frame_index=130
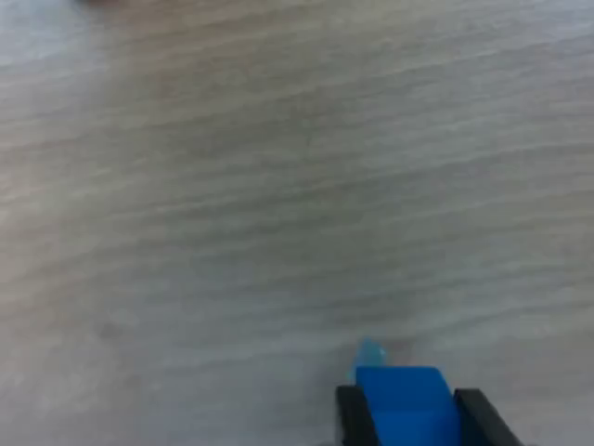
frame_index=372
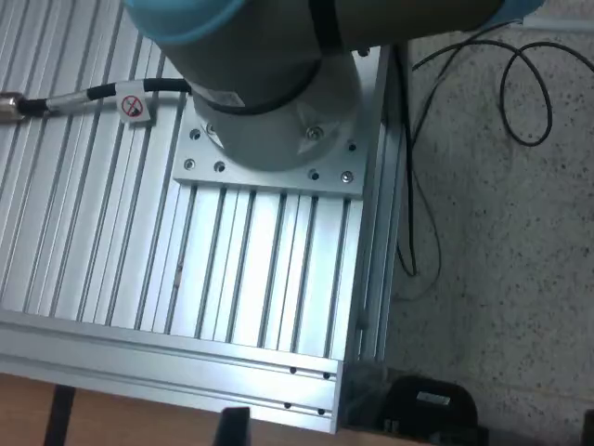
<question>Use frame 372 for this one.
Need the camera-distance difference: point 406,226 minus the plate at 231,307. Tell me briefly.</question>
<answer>Point 406,226 sits deeper in the scene than the plate at 231,307, by 78.5 centimetres.</answer>
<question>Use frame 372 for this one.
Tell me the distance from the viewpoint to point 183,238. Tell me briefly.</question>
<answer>Along the camera's viewing axis, point 183,238 is 54.3 centimetres out.</answer>
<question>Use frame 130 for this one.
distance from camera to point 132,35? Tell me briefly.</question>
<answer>The distance from the camera to point 132,35 is 16.5 centimetres.</answer>
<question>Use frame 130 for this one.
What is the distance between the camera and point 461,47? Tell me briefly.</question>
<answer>Along the camera's viewing axis, point 461,47 is 16.6 centimetres out.</answer>
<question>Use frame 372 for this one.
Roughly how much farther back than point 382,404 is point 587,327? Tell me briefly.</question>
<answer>The range offset of point 587,327 beyond point 382,404 is 36.1 centimetres.</answer>
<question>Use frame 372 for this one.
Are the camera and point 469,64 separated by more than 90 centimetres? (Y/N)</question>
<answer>Y</answer>
